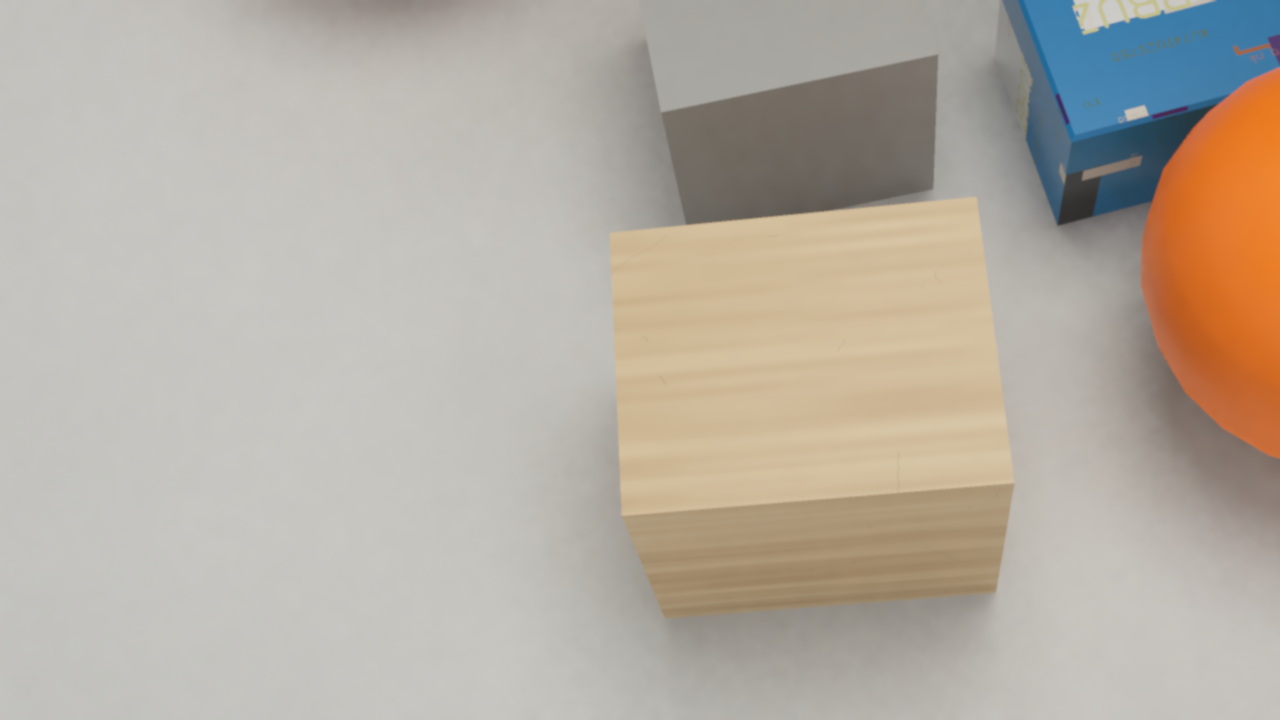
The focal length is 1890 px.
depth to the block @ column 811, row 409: 286 mm.
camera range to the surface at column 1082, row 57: 331 mm.
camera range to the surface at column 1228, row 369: 297 mm.
